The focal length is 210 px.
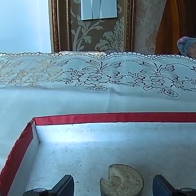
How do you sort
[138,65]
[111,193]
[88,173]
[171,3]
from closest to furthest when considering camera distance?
[111,193] < [88,173] < [138,65] < [171,3]

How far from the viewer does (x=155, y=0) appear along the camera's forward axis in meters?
1.053

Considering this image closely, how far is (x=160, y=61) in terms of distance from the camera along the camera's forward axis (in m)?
0.480

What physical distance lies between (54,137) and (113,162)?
74 millimetres

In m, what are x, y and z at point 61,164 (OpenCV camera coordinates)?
(-0.038, 0.067, 0.212)

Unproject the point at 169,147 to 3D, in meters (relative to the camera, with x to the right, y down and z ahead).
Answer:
(0.080, 0.055, 0.227)

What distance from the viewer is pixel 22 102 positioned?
0.329 metres

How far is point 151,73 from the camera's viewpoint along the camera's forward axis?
430 mm

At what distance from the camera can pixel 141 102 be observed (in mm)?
323

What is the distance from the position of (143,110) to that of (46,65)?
268mm

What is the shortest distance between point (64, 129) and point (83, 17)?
0.659m

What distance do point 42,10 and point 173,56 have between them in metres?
0.478

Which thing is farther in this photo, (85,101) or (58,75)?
(58,75)

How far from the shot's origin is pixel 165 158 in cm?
21.5

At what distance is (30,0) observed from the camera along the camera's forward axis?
677mm

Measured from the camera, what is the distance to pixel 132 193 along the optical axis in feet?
0.471

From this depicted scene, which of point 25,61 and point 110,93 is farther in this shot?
point 25,61

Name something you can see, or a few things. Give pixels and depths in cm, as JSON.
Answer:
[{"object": "red-rimmed tray", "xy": [145, 117], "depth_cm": 23.8}]
